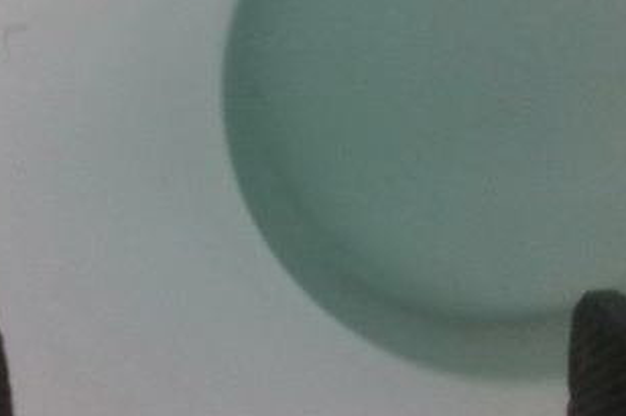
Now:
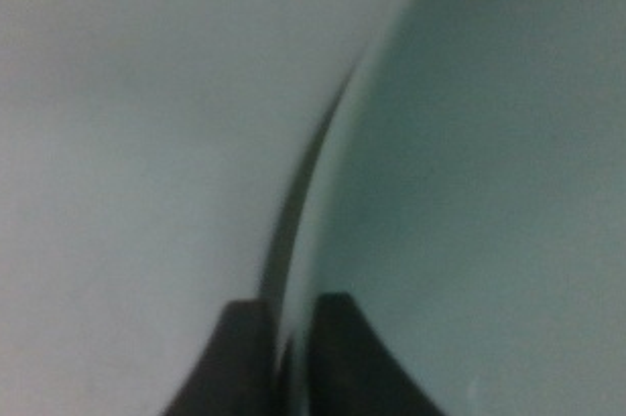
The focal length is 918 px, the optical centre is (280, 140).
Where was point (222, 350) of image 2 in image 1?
on the gripper
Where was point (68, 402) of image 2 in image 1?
out of view
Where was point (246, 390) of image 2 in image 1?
on the gripper
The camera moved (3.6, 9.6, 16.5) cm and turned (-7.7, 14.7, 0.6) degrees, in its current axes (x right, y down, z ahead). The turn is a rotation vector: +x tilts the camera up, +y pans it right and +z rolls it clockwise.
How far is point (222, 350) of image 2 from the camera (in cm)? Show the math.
Match in image 1: it moves with the camera, so can't triangulate
Depth ≈ 10.1 cm
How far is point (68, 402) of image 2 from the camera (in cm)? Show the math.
Match in image 1: out of view, so can't triangulate
Depth ≈ 15.8 cm
